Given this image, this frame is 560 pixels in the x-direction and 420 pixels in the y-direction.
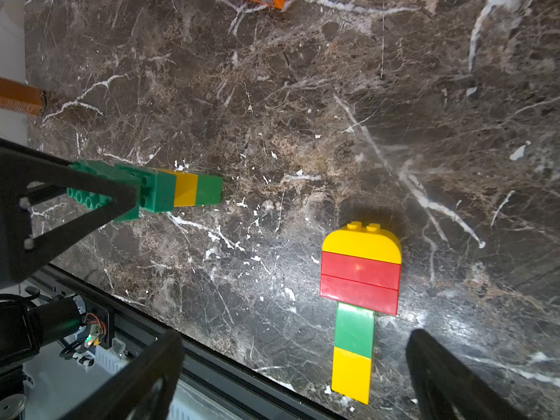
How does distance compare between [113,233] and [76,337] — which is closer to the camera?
[113,233]

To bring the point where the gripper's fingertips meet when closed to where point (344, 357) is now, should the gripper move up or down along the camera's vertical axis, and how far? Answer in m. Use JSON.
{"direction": "down", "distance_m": 0.068}

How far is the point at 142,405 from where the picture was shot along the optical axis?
0.268 ft

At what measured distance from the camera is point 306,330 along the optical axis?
0.252m

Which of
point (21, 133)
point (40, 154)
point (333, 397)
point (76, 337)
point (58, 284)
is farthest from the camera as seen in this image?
point (21, 133)

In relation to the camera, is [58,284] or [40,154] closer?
[40,154]

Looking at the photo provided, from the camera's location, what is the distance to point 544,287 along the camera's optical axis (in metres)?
0.157

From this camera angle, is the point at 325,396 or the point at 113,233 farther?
the point at 113,233

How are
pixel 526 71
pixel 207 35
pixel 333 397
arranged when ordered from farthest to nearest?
pixel 207 35 → pixel 333 397 → pixel 526 71

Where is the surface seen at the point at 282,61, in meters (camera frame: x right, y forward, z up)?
(0.004, 0.247, 0.146)

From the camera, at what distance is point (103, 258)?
1.439ft

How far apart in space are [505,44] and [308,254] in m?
0.222

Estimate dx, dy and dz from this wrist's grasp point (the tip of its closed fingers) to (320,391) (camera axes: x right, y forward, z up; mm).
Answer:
(37, 153, -129)

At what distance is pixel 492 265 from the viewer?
0.558ft

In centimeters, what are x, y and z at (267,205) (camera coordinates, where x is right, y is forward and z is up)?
(-1.3, 26.6, 0.4)

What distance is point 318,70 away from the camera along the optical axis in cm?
22.9

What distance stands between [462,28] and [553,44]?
0.058 metres

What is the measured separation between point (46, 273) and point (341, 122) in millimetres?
673

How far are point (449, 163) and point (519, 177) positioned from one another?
4.5cm

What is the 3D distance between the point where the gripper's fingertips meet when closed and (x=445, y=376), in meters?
0.051

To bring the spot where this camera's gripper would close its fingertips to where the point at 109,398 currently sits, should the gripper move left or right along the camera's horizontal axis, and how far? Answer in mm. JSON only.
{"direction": "left", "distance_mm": 52}

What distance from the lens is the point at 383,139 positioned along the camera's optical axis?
0.203 m

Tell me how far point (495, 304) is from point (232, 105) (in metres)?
0.307

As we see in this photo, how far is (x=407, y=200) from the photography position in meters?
0.196

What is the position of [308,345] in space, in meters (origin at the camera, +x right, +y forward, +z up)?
(0.032, 0.251, -0.135)

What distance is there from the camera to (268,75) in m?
0.256

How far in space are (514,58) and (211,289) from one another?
36.2 cm
